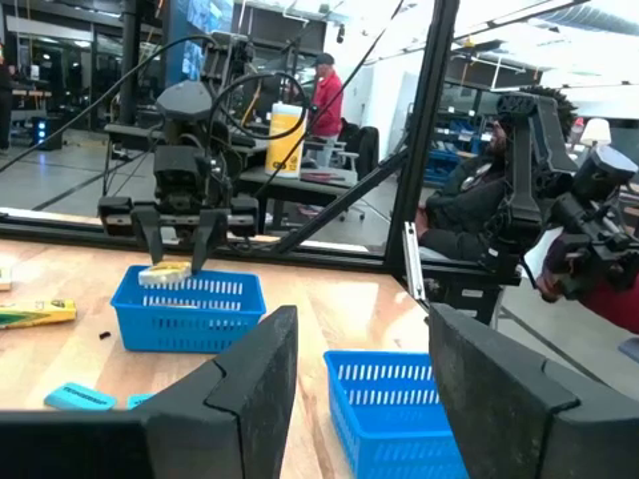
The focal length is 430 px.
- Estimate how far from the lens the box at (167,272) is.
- 46 centimetres.
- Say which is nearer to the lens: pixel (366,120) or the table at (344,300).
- The table at (344,300).
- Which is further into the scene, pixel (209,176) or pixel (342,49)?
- Pixel (342,49).
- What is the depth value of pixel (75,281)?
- 57 centimetres.
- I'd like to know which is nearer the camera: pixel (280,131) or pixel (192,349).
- Pixel (192,349).
